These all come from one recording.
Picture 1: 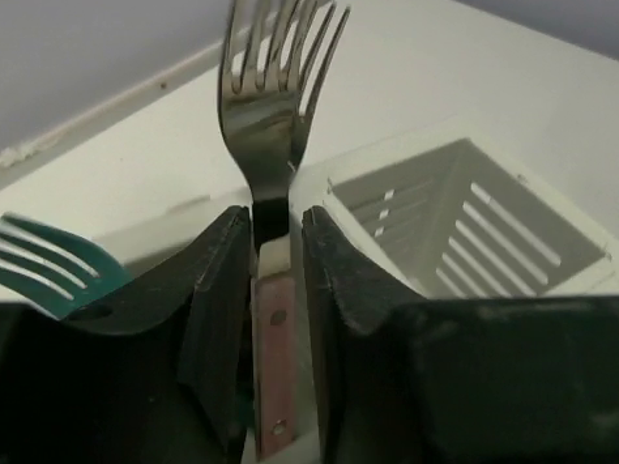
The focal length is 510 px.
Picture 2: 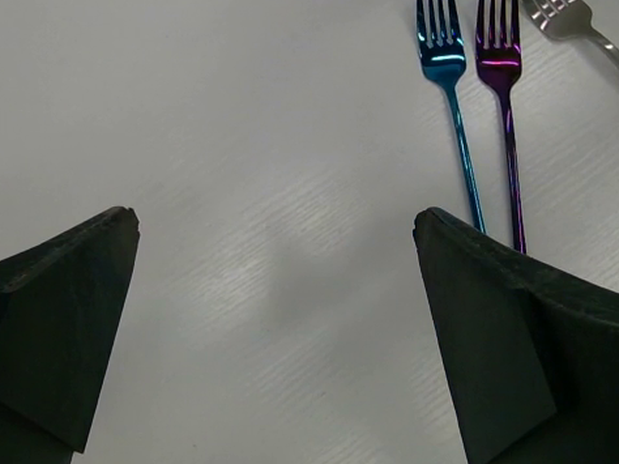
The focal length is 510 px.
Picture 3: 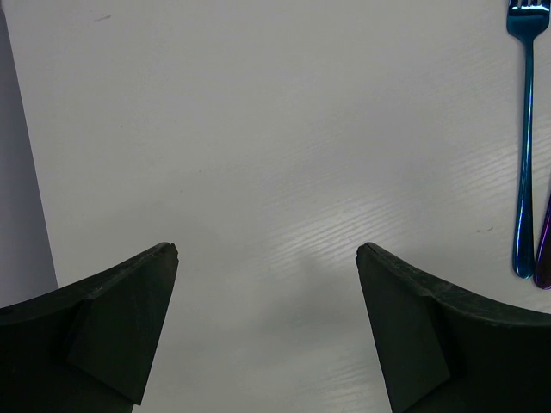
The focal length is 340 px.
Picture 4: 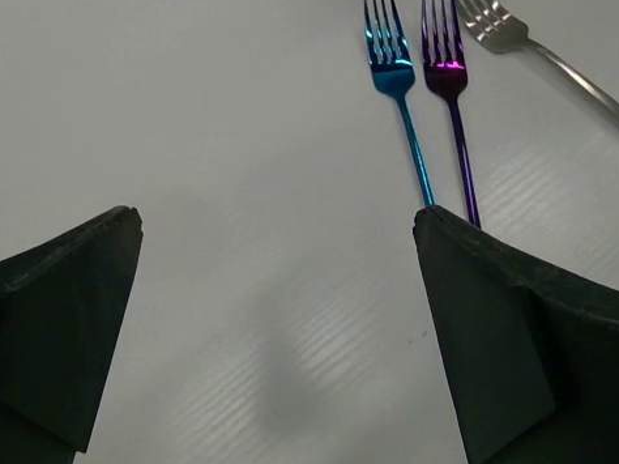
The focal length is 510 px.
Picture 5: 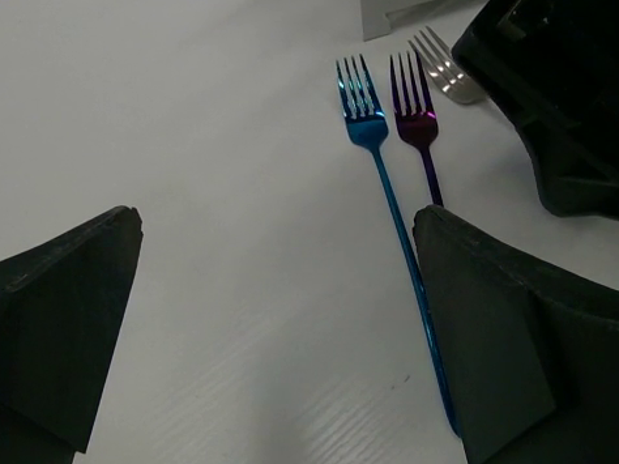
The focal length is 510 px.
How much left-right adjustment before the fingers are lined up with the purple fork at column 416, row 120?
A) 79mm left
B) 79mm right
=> B
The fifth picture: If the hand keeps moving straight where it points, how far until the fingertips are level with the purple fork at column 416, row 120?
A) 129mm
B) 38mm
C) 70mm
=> A
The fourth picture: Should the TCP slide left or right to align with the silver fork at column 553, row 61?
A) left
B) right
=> B
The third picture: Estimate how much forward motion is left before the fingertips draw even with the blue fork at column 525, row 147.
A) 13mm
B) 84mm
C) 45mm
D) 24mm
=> B
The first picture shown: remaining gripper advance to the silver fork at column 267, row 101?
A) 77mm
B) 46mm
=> B
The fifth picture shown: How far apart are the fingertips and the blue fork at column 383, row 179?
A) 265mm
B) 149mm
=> B
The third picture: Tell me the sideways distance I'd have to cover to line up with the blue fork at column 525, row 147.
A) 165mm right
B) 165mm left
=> A
